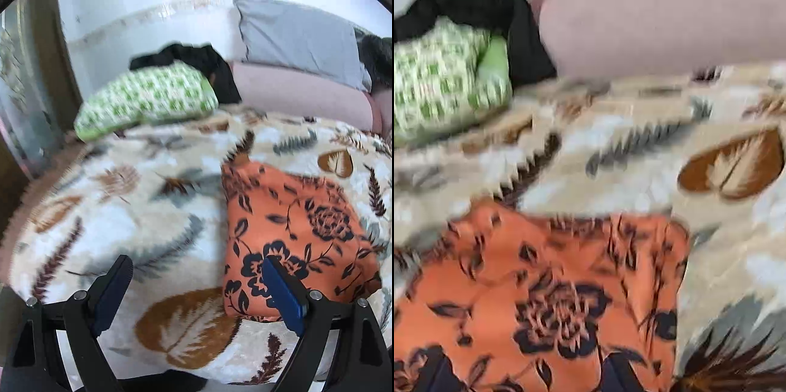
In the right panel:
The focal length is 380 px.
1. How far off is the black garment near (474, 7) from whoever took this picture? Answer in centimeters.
69.6 cm, roughly.
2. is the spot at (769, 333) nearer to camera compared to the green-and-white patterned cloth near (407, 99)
yes
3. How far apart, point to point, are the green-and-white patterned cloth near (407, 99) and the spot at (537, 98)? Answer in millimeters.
243 mm
